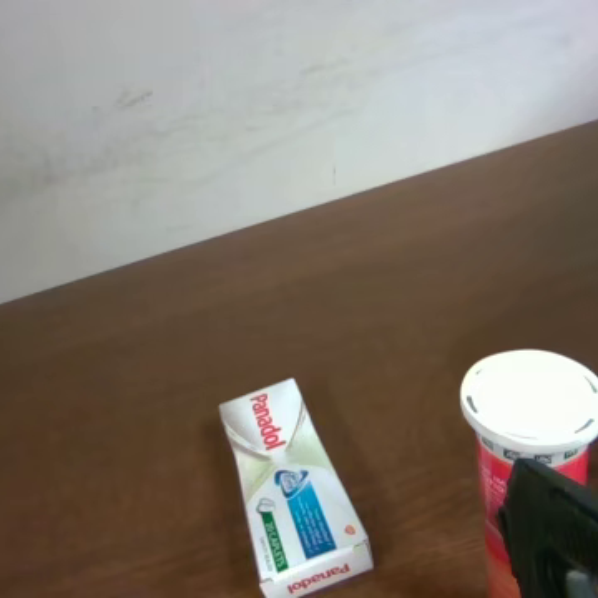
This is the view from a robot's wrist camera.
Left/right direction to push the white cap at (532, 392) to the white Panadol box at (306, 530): left.
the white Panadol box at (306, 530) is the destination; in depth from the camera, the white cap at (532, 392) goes farther
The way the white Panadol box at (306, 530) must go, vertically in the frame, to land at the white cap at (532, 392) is up.
